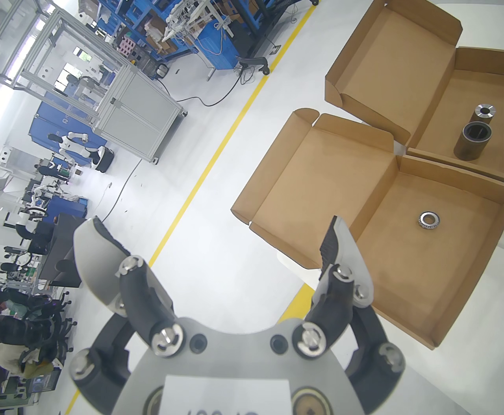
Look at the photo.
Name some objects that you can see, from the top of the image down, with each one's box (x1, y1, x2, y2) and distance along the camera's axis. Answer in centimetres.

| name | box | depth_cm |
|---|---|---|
| open cardboard box | [146, 12, 178, 54] | 328.5 |
| blue cabinet | [28, 93, 107, 165] | 397.4 |
| open cardboard box | [232, 108, 504, 348] | 36.8 |
| metal bearing ring | [419, 211, 440, 230] | 35.8 |

